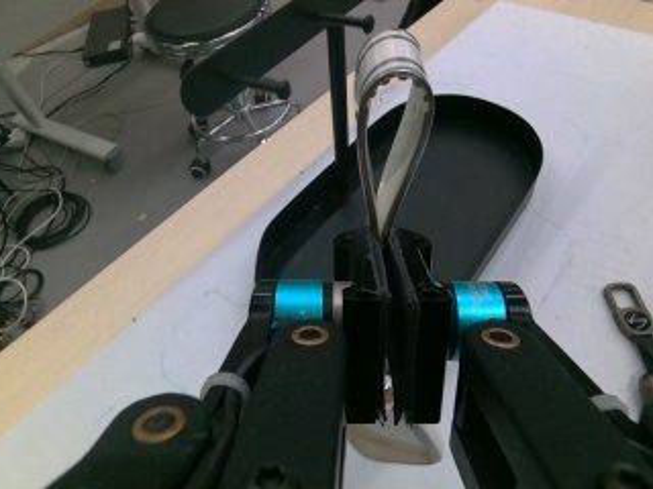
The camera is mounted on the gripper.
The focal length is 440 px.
> Guess how far the point at (547, 127) is from the lens. In centimetres, please. A rough figure will do. Digits only.
43
> Guess how far the point at (62, 439) is from the lens. In centimetres, please. A rough figure will do. Digits only.
30
> Guess how far the point at (215, 164) is from the lens. In centimetres, please. A rough figure will do. Digits only.
140
> Guess how far the point at (68, 398) is from the lens. In centimetres, please. A rough figure will do. Digits only.
32
> Guess how far the point at (101, 74) is from the lens. In centimetres, please. A rough figure will do. Digits only.
183
> Guess how far the point at (127, 272) is from the lens. In centimetres, please. A rough figure will do. Digits only.
41
